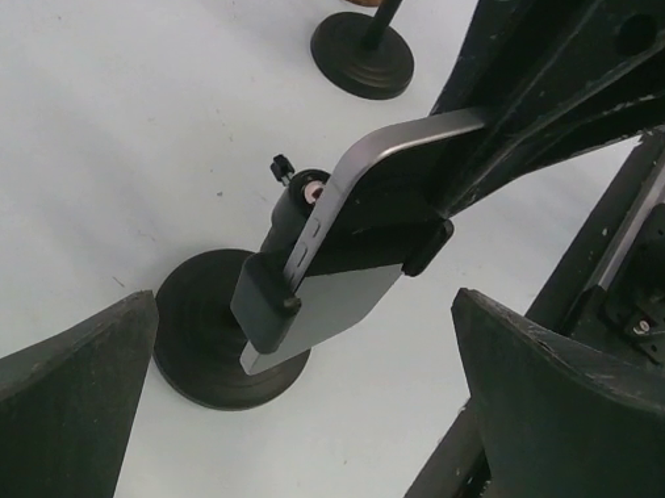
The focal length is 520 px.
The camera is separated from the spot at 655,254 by 20.0 in.
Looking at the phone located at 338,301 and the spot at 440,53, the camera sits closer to the phone located at 338,301.
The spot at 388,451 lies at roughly 14.1 in from the camera.
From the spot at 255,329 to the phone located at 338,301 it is 1.5 in.
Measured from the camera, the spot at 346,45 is 20.3 in away.
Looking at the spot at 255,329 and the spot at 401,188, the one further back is the spot at 255,329.
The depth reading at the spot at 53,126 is 14.9 in.
